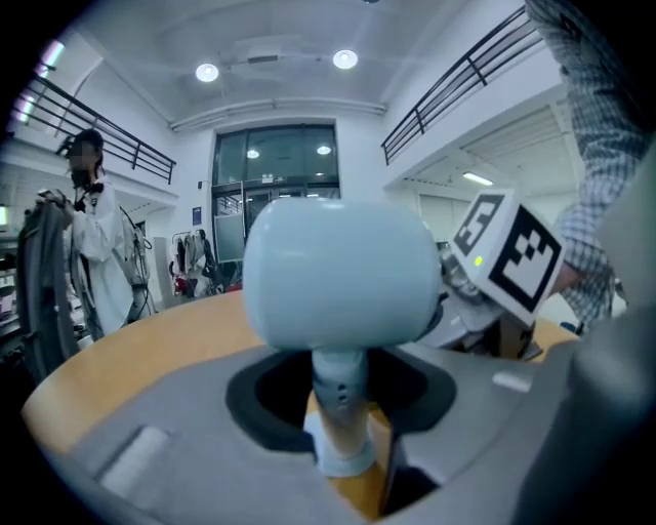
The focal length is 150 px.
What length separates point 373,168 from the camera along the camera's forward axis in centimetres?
320.3

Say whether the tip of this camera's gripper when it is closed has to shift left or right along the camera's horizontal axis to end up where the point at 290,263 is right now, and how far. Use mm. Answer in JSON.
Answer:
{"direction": "left", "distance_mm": 25}

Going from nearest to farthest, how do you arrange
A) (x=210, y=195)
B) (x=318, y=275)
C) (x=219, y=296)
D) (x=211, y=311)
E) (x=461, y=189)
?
(x=318, y=275) < (x=211, y=311) < (x=219, y=296) < (x=210, y=195) < (x=461, y=189)

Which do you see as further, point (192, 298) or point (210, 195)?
point (210, 195)

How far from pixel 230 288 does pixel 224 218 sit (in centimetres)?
213.9

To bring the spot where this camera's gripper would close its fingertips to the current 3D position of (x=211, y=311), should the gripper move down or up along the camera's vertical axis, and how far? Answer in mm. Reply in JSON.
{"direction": "down", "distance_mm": 86}

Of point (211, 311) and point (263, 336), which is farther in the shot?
point (211, 311)

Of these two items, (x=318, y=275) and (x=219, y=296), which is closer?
(x=318, y=275)

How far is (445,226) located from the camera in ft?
12.32

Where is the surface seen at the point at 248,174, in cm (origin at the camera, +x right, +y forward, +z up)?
(-189.2, 297.9, 194.0)

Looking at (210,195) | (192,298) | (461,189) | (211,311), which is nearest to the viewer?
(211,311)

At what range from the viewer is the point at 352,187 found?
3.18 m

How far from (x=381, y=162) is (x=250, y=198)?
3138mm

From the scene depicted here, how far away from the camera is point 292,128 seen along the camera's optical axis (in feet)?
9.76

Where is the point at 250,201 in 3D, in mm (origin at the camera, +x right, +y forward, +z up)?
(-1819, 3084, 1317)

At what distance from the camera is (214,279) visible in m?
2.55

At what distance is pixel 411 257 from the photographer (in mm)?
64

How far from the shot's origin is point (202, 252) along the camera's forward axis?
2.49m

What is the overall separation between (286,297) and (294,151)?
403.2cm

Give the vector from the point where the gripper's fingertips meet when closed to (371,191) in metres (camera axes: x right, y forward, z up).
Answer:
(0.879, 3.153, 1.622)

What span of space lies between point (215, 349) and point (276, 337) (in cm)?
25.4

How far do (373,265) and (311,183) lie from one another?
3643 millimetres

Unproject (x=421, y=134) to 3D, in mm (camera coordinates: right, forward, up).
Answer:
(1462, 1895, 2059)

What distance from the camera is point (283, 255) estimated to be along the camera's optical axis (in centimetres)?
6.2

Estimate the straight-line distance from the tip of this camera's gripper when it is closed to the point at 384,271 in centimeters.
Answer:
6.9

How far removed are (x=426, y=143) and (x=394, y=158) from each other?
1.11 meters

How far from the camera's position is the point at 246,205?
10.098 feet
